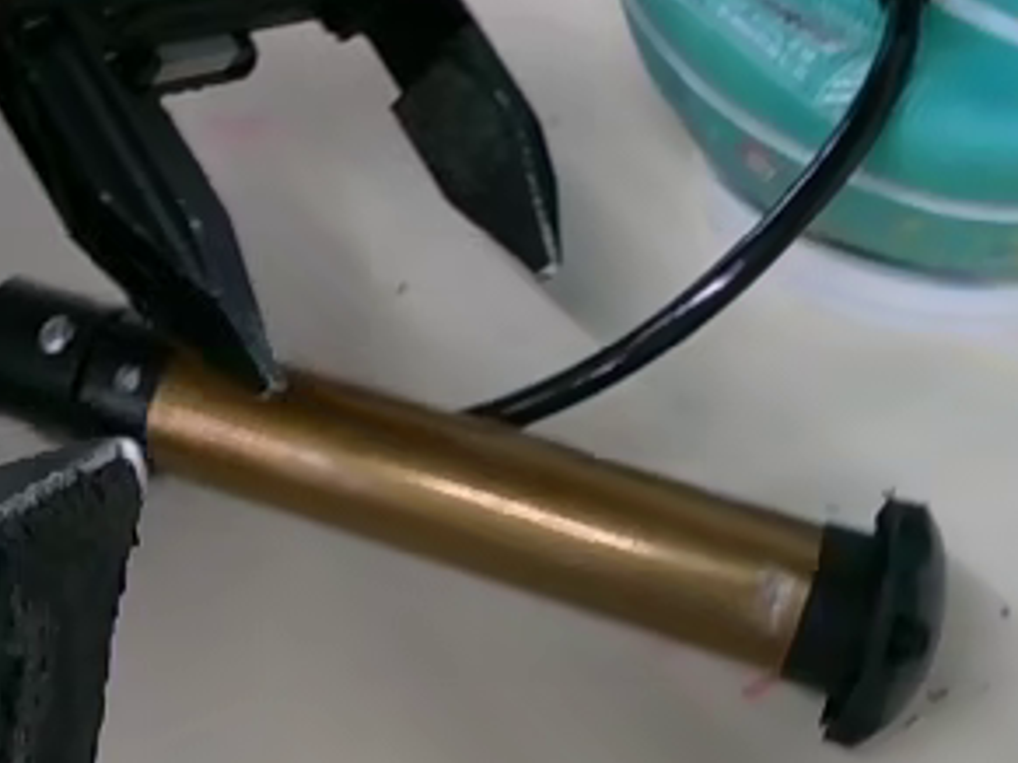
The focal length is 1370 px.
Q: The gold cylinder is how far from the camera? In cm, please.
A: 25.0
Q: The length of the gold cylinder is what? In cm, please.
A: 12.7
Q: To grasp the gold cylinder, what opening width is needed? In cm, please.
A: 2.7
